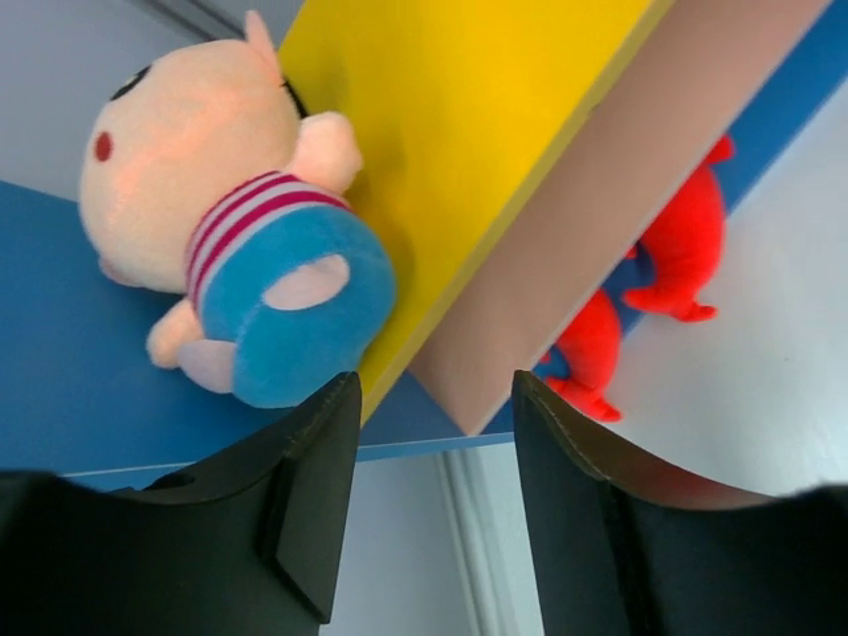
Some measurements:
### For this frame, decide whether the end effector is aligned with the yellow board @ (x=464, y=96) to within 5 cm. Write 1 for yes and 0 for no.
1

### Give me the fingertip distance to the red toy @ (x=684, y=239). Give it in cm. Just the number.
29.8

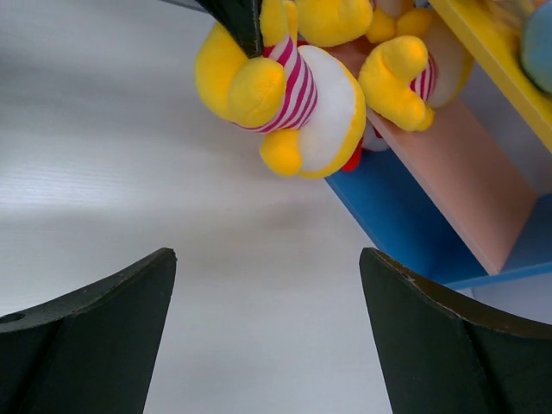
### Give me the fingertip distance to the yellow toy @ (x=417, y=68). Give it in cm. Just the number.
29.8

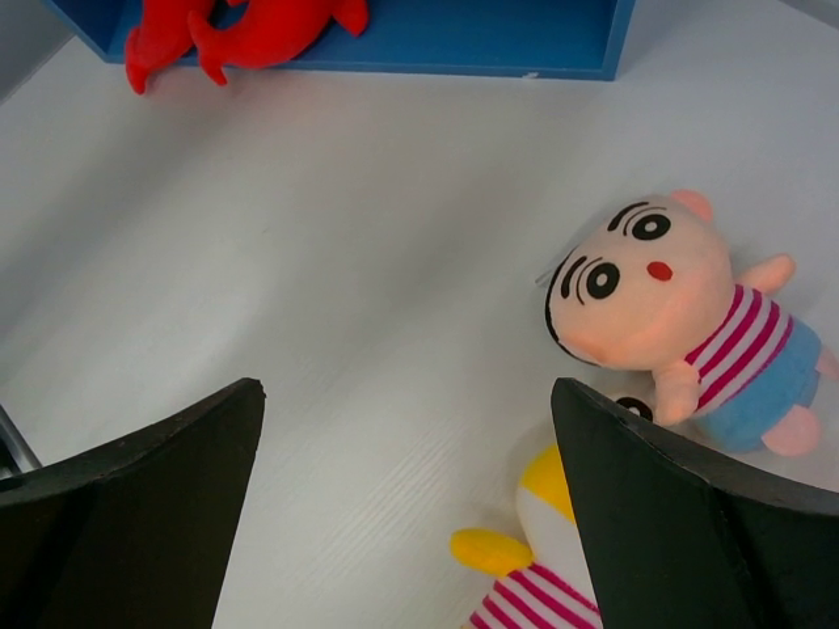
### Give me the fingertip distance to the yellow toy. Give it in cm. Just the number.
20.5

